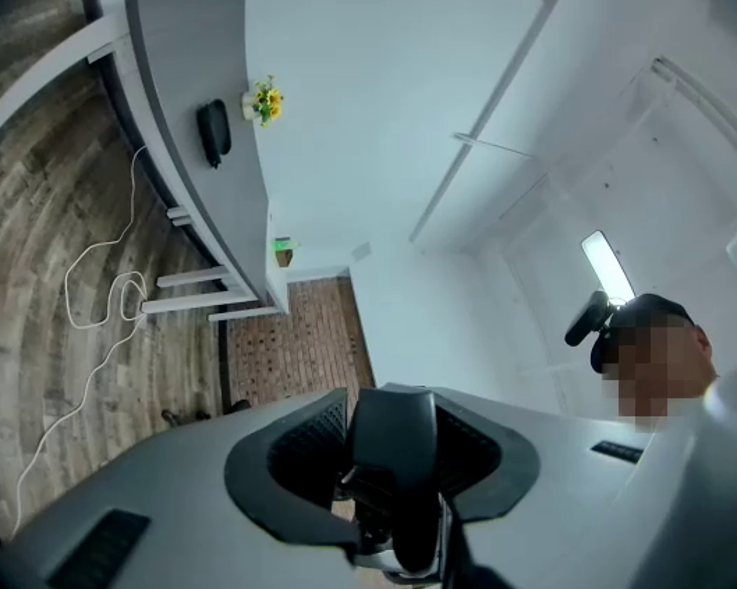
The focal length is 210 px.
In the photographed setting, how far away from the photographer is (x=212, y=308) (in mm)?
1779

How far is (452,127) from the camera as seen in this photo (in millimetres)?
1051

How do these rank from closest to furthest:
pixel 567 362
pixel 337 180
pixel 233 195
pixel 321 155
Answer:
pixel 233 195
pixel 321 155
pixel 337 180
pixel 567 362

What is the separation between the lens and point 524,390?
1978 mm

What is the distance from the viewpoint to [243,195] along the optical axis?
770mm

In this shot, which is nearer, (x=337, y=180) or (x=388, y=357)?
(x=337, y=180)

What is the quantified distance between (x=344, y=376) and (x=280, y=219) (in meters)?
1.504

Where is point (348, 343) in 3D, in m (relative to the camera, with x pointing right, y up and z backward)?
(-0.195, -0.486, -2.067)

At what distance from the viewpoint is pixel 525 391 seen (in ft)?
6.458

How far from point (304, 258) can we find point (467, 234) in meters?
1.824

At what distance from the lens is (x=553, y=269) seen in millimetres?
1579

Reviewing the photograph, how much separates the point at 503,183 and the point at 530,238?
66.7 cm

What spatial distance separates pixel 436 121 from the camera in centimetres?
101.1

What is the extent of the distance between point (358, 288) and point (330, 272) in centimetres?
37.2

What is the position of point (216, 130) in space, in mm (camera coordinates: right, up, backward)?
(-406, 428, -399)

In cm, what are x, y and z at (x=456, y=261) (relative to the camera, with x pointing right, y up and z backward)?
(108.9, 41.4, -246.7)

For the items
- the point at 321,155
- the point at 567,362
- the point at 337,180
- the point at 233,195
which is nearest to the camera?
the point at 233,195

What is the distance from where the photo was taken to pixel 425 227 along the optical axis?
1.974m

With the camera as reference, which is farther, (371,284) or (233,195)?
(371,284)

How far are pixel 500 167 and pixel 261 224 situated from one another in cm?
178.6

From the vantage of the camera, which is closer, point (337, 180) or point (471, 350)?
point (337, 180)

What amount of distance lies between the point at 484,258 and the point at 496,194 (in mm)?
910

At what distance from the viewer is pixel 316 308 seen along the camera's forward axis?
7.059 feet
